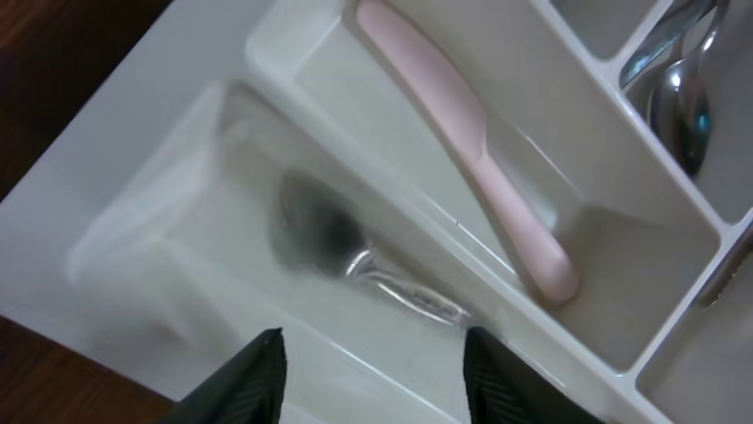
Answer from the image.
> If you cropped inward from the right edge of this photo, which would be cut off first, the pale pink utensil near (440, 88) or the spoon near (678, 100)?
[A] the spoon
[B] the pale pink utensil
A
> To slip past the spoon near (678, 100) without contact, should the gripper travel along the left or right part of the frame?
[A] left
[B] right
A
